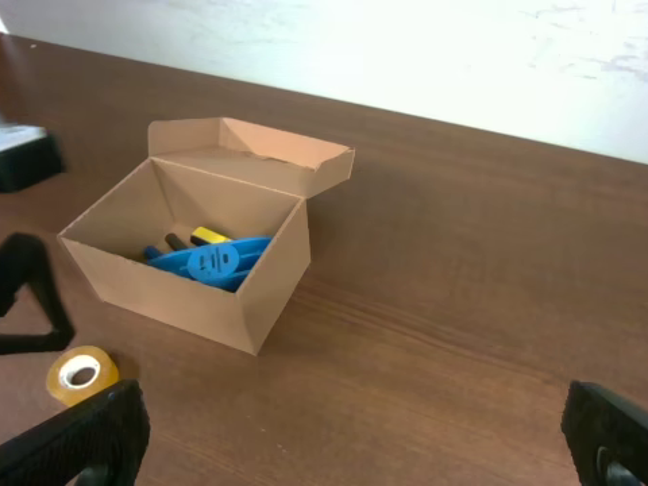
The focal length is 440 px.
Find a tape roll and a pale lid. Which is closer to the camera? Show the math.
Tape roll: at (85, 357), depth ≈ 41.2 cm
Pale lid: at (289, 162), depth ≈ 57.7 cm
Depths: 41.2 < 57.7
Closer to the camera: tape roll
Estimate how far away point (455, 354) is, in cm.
44.0
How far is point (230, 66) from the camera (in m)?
0.809
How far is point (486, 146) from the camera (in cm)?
68.8
